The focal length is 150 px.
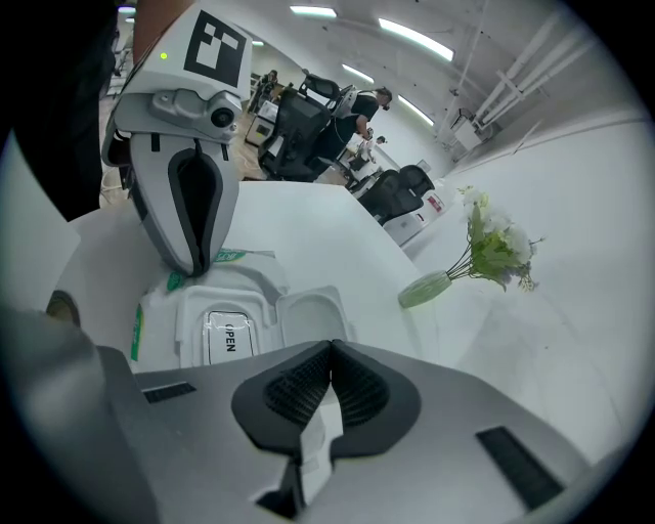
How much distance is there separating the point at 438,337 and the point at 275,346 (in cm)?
49.0

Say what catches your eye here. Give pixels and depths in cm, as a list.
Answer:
- sealed flap marked OPEN (231, 336): 8.5 cm

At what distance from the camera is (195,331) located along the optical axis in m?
0.072

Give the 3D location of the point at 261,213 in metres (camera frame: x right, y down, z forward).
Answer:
(-0.117, -0.085, 0.243)

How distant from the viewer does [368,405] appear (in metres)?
0.058

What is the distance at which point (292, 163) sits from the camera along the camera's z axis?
1.211m

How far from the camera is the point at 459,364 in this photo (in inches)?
10.62

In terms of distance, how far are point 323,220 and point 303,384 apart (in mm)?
336

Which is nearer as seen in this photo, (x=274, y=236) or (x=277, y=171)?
(x=274, y=236)

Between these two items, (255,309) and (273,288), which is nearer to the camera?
(255,309)

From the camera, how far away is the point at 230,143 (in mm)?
107

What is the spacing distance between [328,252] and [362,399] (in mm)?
250

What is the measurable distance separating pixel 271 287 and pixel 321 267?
0.136 meters

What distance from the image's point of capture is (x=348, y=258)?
0.327 m

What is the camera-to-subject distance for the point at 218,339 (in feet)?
0.256

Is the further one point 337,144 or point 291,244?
point 337,144

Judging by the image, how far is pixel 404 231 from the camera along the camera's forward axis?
1680 millimetres

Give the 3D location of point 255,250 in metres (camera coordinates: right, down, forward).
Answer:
(-0.101, -0.018, 0.194)
